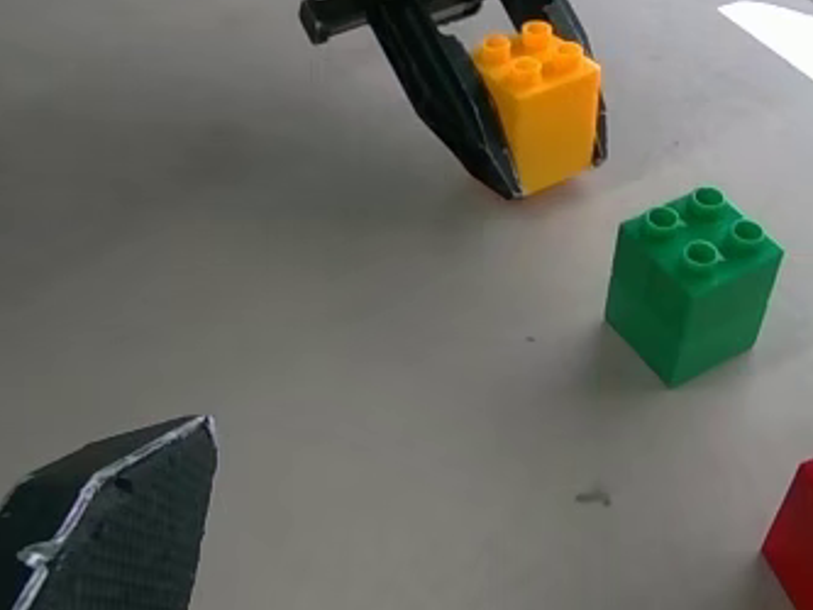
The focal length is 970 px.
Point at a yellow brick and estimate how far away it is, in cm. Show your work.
Position in the image: (540, 79)
Opposite edges: (522, 26), (577, 172)
Size in pixels = √((577 − 522)² + (172 − 26)²) = 156 px
True size ≈ 4.7 cm
Depth = focal length × true size ÷ size in pixels = 970 × 4.7 ÷ 156 = 29.2 cm
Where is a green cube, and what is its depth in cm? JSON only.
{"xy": [692, 281], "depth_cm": 23.2}
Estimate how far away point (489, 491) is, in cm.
23.3
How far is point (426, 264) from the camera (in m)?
0.283
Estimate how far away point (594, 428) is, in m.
0.246
